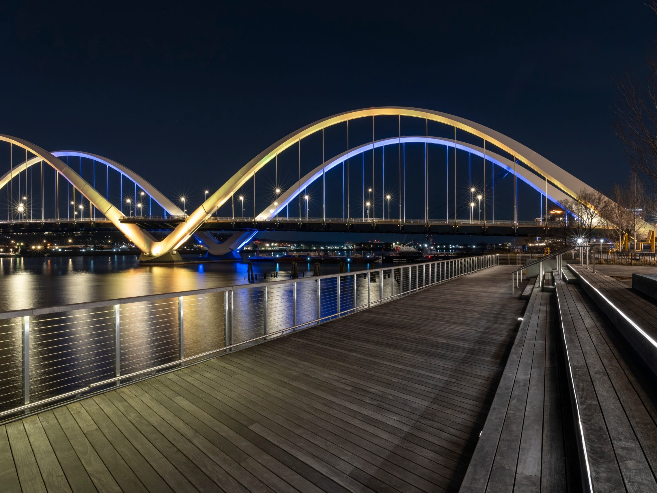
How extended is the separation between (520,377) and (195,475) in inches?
106

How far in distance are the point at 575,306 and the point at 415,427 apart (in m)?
4.58

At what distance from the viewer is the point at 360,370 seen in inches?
159

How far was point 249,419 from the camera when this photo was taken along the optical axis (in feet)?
9.45

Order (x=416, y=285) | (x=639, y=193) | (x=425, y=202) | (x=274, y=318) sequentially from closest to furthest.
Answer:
(x=416, y=285) < (x=274, y=318) < (x=639, y=193) < (x=425, y=202)

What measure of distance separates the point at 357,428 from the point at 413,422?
17.3 inches

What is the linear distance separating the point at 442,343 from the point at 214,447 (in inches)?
139

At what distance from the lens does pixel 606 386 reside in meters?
2.74

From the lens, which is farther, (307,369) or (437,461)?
(307,369)

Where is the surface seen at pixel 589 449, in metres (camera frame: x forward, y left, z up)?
(1.96, -1.34, -1.04)

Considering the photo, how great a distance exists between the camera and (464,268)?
1821 cm

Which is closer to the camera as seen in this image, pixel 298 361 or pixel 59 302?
pixel 298 361

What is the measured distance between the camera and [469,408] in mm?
3106

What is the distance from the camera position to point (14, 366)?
27.2 feet

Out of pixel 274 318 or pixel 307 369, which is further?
pixel 274 318

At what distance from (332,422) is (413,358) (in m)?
1.88

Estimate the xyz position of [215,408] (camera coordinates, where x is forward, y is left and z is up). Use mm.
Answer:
(3062, 930, -1329)

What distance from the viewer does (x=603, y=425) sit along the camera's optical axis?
219cm

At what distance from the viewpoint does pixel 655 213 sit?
23.5 m

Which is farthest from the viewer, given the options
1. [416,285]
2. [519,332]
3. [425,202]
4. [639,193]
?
[425,202]

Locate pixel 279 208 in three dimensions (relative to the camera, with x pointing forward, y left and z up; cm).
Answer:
(4775, 626, 481)

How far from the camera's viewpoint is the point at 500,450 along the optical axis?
2181mm

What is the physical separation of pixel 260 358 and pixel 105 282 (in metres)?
29.3
